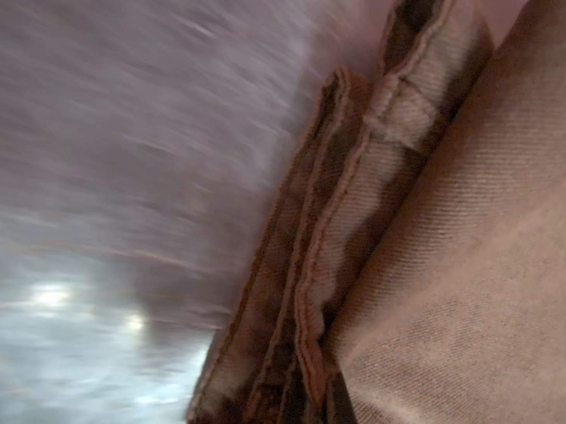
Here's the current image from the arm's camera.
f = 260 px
Operator: Sideways adjustment for the cloth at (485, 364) (inches)?
Robot: From here, 2.8 inches right.
Operator: 1.1 inches forward along the gripper axis — would that still leave it short of the cloth? Answer yes or no.
Robot: no
